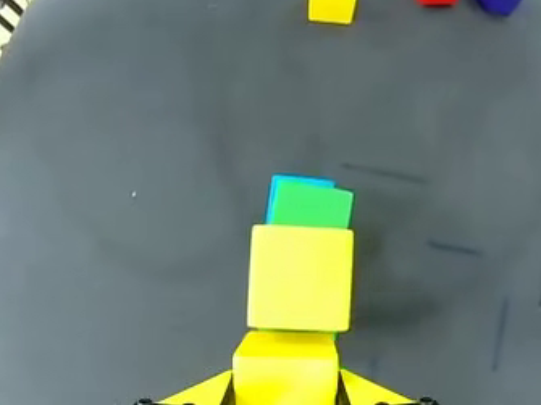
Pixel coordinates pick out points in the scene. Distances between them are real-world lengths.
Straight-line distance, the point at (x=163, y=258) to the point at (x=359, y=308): 11.6 centimetres.
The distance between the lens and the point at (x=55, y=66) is 23.1 centimetres.
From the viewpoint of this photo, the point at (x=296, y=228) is 9.9 centimetres away.
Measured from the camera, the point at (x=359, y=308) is 17.7 centimetres away.
